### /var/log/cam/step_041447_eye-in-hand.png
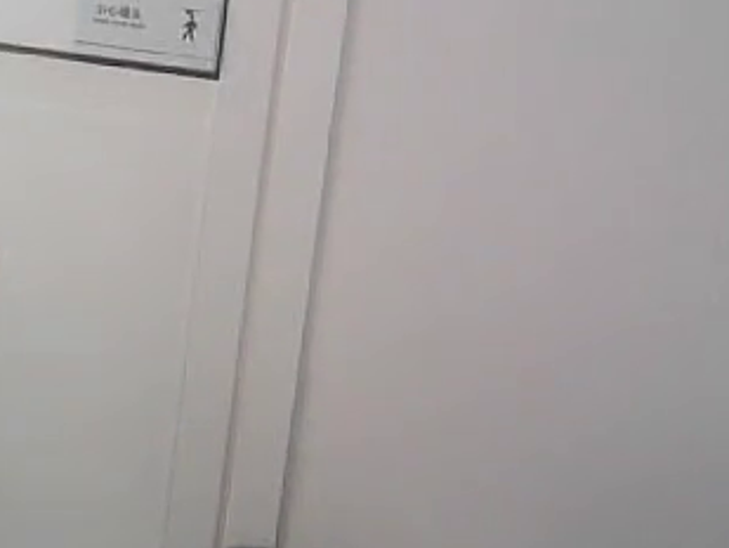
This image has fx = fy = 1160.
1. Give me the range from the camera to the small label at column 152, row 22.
112.4 cm
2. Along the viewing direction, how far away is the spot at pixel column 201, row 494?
111.1 cm
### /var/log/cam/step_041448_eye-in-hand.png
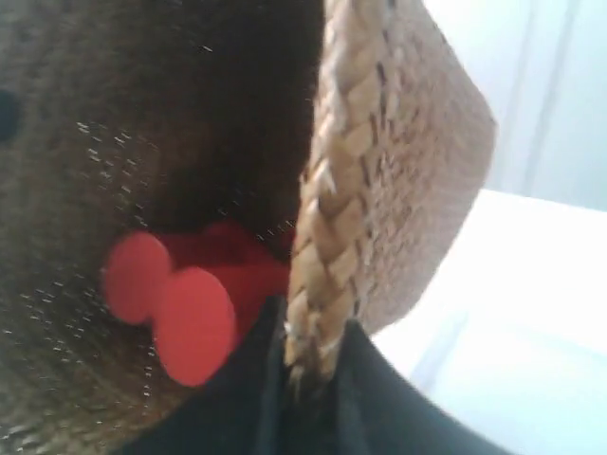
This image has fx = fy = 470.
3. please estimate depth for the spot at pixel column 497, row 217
64.5 cm
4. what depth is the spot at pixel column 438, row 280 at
55.8 cm
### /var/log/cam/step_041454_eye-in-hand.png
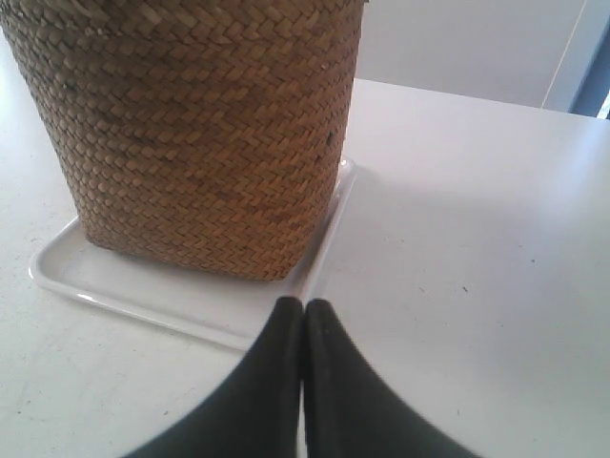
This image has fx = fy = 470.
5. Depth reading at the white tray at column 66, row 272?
35.8 cm
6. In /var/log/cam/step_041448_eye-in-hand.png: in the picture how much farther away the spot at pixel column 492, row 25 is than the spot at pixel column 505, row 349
25.3 cm
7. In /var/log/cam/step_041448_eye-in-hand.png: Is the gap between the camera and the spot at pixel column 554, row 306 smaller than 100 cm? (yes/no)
yes
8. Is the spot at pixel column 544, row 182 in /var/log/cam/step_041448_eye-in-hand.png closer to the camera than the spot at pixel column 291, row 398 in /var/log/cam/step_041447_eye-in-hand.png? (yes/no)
yes
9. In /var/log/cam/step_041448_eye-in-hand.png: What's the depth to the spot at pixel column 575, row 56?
68.6 cm
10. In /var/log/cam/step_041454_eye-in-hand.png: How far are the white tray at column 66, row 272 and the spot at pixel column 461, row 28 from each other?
63.0 cm
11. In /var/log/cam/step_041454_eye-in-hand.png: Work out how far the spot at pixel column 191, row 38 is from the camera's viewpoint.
22.1 cm
